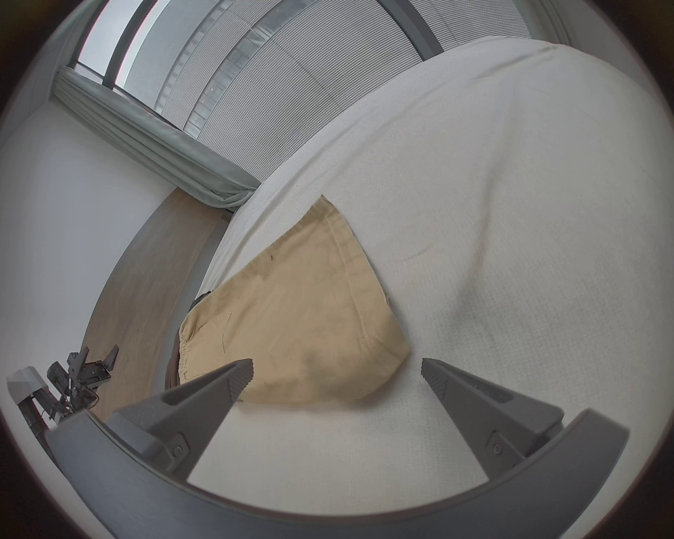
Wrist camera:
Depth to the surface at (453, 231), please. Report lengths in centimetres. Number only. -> 12.3
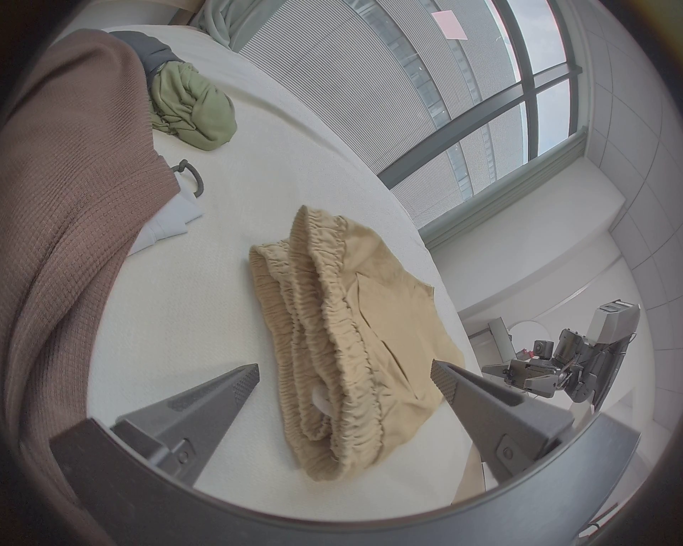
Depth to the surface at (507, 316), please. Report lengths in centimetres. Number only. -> 180.2
